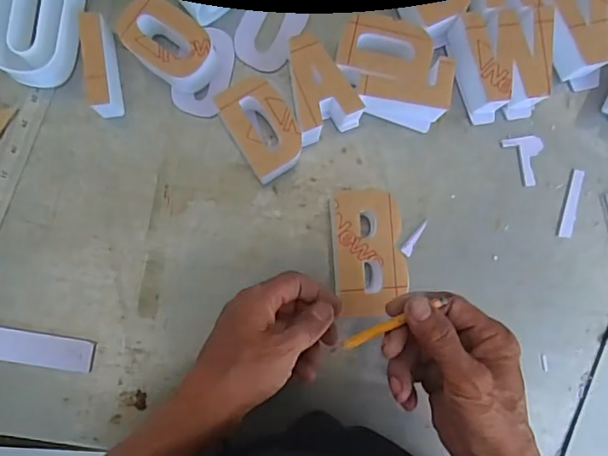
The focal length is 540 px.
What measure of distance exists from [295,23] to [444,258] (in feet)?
0.87

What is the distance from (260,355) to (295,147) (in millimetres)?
191

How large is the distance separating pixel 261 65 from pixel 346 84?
92mm

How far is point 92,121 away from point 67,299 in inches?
6.51

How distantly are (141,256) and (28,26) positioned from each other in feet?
0.73

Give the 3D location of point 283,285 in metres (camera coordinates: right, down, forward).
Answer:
(-0.015, 0.043, 0.403)

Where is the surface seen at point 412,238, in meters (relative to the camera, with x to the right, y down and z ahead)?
(0.103, 0.010, 0.510)

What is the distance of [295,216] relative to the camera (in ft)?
1.65

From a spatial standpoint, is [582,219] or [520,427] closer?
[520,427]

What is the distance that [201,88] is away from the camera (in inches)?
19.91

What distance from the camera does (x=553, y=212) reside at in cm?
51.7

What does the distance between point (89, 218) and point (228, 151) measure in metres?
0.14

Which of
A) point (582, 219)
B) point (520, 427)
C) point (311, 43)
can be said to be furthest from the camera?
point (582, 219)

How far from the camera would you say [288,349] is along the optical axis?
36.9 cm

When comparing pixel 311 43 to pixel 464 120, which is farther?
pixel 464 120

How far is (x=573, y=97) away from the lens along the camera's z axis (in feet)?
1.73

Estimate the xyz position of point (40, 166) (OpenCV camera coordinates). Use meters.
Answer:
(-0.243, -0.057, 0.496)

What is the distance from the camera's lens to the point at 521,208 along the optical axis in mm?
516

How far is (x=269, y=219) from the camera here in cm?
50.3

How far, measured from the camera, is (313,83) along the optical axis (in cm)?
46.9

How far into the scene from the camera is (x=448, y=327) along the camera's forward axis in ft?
1.20

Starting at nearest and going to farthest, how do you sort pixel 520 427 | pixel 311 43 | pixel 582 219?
pixel 520 427
pixel 311 43
pixel 582 219

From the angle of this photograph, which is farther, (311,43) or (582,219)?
(582,219)
